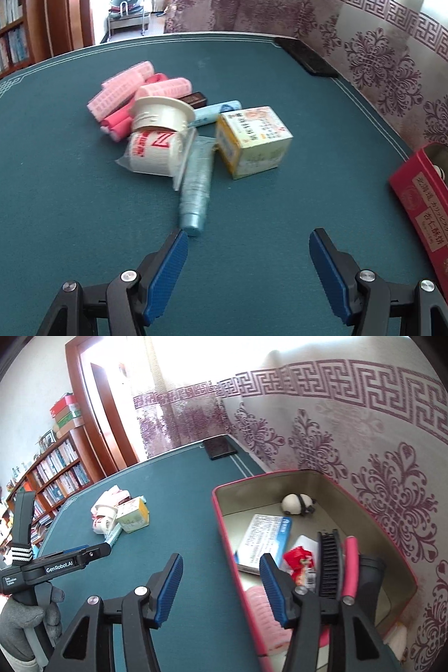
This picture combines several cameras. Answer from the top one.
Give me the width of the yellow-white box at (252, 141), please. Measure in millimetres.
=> About 67mm.
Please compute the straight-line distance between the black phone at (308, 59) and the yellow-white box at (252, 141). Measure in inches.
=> About 13.2in.
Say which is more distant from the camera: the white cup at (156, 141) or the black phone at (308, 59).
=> The black phone.
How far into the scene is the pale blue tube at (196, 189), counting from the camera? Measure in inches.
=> About 6.9in.
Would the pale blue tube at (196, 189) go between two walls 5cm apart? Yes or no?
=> Yes.
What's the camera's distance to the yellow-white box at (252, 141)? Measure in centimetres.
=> About 17.9cm.
